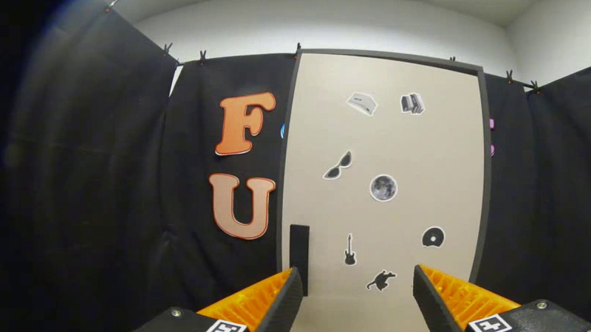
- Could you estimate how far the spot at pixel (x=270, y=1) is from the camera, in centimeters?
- The depth is 139.2 centimeters.
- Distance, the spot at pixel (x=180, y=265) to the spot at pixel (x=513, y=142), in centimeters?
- 170.7 centimeters
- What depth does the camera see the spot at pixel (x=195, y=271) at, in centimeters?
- Roughly 96.4 centimeters.
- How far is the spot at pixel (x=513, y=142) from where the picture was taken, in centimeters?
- About 78.4 centimeters from the camera.
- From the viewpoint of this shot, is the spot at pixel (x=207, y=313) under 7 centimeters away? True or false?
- False
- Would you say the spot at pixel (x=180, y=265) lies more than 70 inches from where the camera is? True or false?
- False
